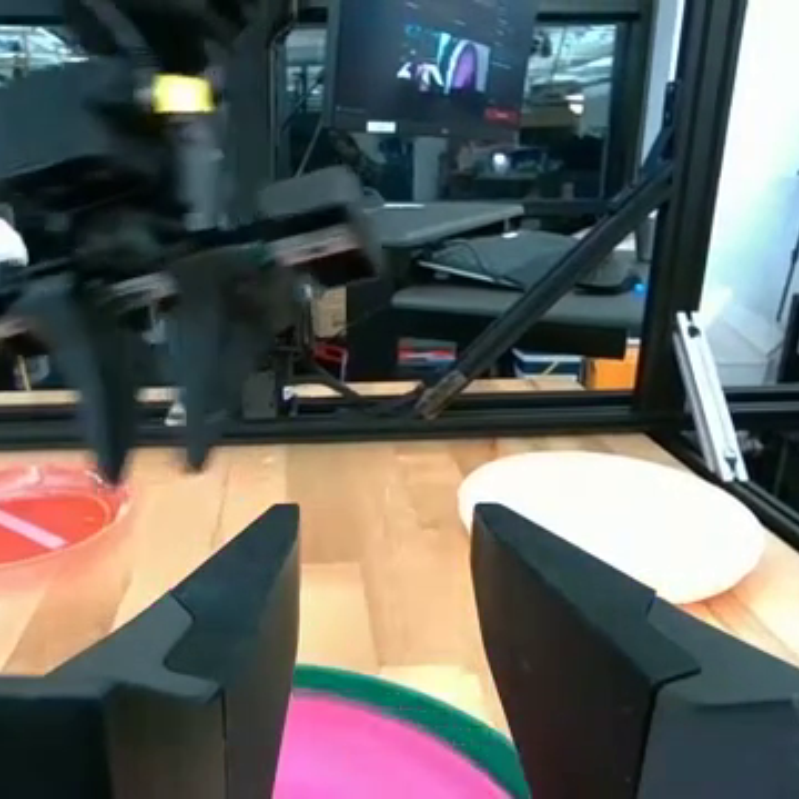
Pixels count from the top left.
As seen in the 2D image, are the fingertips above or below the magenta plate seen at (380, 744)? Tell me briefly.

The fingertips appear above the magenta plate seen at (380, 744) in the 2D image.

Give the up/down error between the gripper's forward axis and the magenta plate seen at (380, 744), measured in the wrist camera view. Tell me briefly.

Moving 15.6 centimetres down aligns it.

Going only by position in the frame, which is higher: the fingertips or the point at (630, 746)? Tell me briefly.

In the frame, the fingertips appear higher than the point at (630, 746).

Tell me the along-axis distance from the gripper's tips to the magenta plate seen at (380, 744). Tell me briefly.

Around 11.3 centimetres forward.

